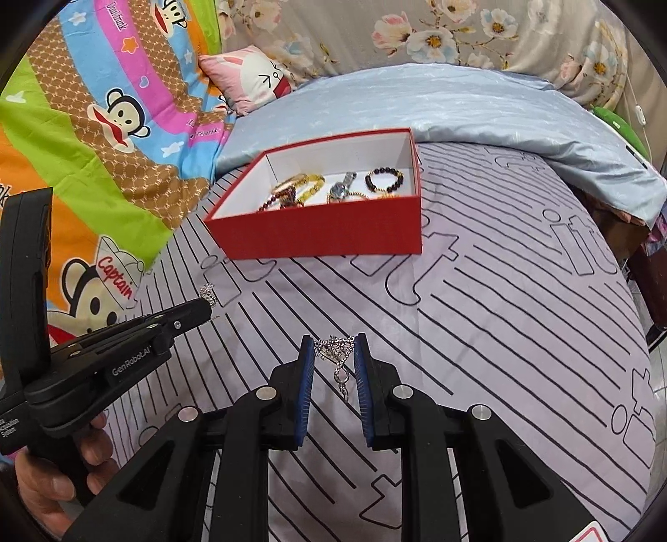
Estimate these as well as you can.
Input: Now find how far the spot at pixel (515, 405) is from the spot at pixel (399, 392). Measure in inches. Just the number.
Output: 5.2
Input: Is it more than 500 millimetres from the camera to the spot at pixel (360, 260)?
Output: No.
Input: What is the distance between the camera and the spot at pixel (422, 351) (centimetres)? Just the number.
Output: 18.2
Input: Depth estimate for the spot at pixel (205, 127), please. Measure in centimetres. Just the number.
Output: 59.8
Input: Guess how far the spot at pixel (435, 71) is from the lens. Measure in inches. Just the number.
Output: 28.2
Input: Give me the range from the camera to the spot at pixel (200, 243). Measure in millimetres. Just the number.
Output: 351
